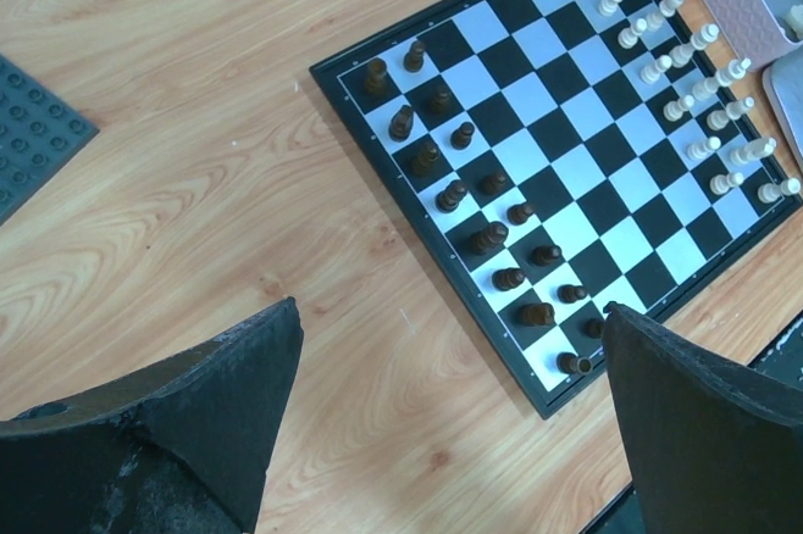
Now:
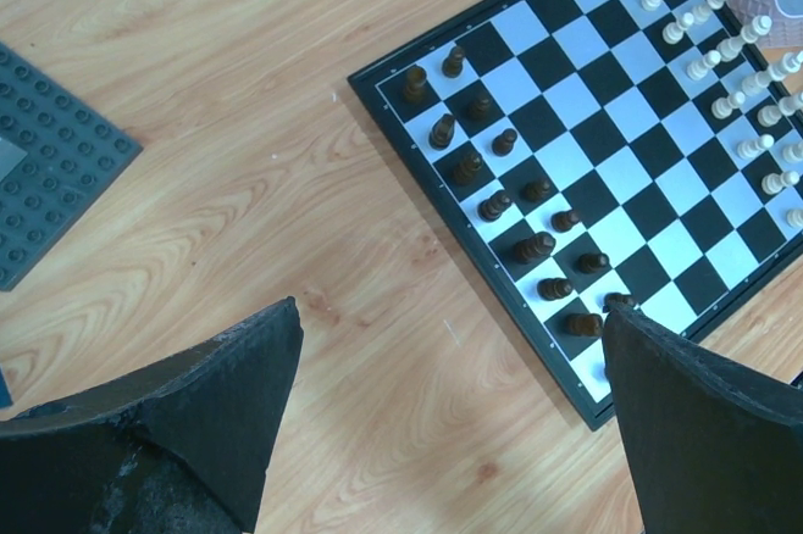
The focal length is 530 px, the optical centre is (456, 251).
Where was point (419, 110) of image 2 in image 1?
[379, 102]
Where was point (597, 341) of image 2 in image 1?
[551, 332]
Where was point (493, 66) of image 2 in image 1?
[454, 62]
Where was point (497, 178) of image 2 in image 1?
[454, 171]
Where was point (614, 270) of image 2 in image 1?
[567, 262]
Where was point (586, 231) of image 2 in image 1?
[541, 224]
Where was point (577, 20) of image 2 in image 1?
[536, 21]
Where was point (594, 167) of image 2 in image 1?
[550, 163]
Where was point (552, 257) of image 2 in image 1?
[507, 249]
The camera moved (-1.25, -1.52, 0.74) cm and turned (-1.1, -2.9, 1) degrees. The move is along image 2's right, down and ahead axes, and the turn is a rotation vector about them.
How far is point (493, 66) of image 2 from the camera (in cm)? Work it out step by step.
Match in image 1: (454, 62)
Lens distortion: small
Without the rotation = (454, 62) rotated by (1.1, 2.9, -1) degrees = (478, 50)
Shift in y = 50 - 66 = -16 px
Pixels from centre = 50 - 251 = -201 px
Depth = (focal length × move down - pixels from centre × move ahead) / shift = (530 × (-1.52) - (-201) × 0.74) / (-16) = (-805.6 - (-148.74)) / (-16) = -656.86 / (-16) = 41.1 cm
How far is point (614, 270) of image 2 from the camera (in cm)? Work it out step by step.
Match in image 1: (567, 262)
Lens distortion: small
Without the rotation = (567, 262) rotated by (1.1, 2.9, -1) degrees = (595, 250)
Shift in y = 250 - 270 = -20 px
Pixels from centre = 250 - 251 = -1 px
Depth = (focal length × move down - pixels from centre × move ahead) / shift = (530 × (-1.52) - (-1) × 0.74) / (-20) = (-805.6 - (-0.74)) / (-20) = -804.86 / (-20) = 40.2 cm
